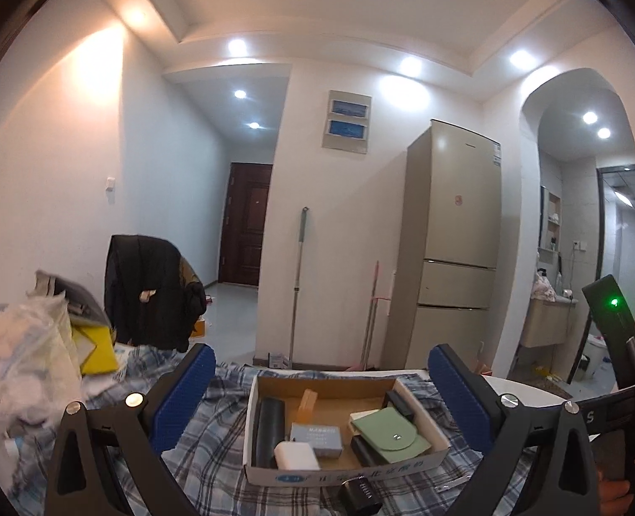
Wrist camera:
1. Which sits further from the lens, point (348, 463) or point (291, 414)? Answer in JSON.
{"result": "point (291, 414)"}
2. Let me know the depth of point (273, 328). I need it in centimeters. Answer in JSON.
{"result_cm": 179}
3. Is point (209, 125) at a shallower depth than point (268, 309)? Answer in JSON.
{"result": false}
4. Is the camera closer to point (183, 138) than to point (296, 359)? Answer in JSON.
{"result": false}
